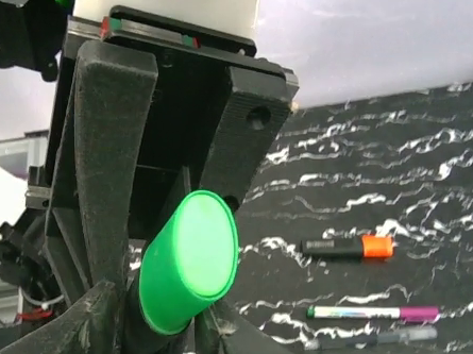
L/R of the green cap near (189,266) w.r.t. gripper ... right
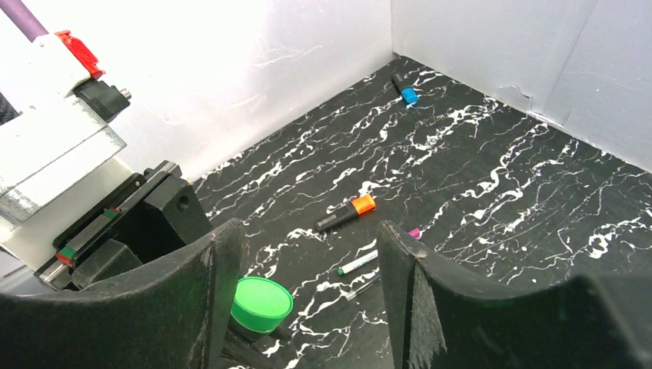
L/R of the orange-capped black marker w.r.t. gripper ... right
